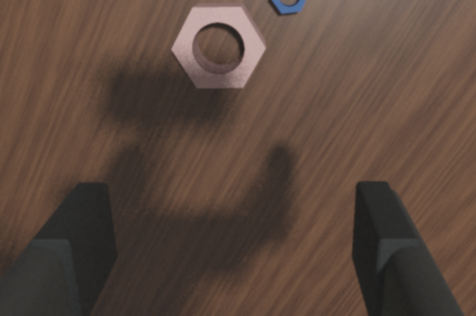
Prompt: What is the lateral distance, with direction, from the gripper tips to the nut near 297,3, in cm? Answer in JSON. Use signs: + is right.
Response: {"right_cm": 2.5}

Prompt: What is the fingertip distance to the nut near 205,67, in cm? Answer in JSON.
Response: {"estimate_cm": 10.7}

Prompt: What's the camera's distance to the nut near 297,3, in cm? Answer in JSON.
Response: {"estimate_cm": 21.8}

Prompt: Which way should you move, and how far in each direction, so you point directly at the surface at 226,82, in cm? Answer in JSON. Count right and up as positive.
Response: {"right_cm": -1.0, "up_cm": 1.3}

Prompt: What is the Euclidean distance from the gripper fingertips to the surface at 369,152, in cm? Answer in JSON.
Response: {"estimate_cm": 14.0}

